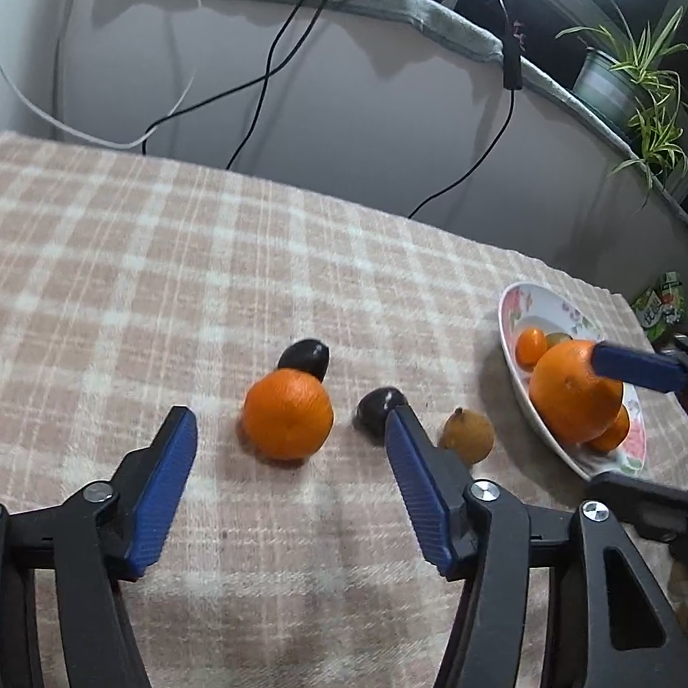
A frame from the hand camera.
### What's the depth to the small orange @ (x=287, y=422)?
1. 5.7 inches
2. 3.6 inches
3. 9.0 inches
1

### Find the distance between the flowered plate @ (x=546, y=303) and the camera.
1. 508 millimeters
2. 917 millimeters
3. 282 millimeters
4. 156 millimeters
3

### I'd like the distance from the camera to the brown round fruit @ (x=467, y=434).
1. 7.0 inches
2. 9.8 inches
1

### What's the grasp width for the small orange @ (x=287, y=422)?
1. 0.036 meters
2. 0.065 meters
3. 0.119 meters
1

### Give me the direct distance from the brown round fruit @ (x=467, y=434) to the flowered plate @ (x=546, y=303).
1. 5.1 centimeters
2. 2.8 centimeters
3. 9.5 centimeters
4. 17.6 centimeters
4

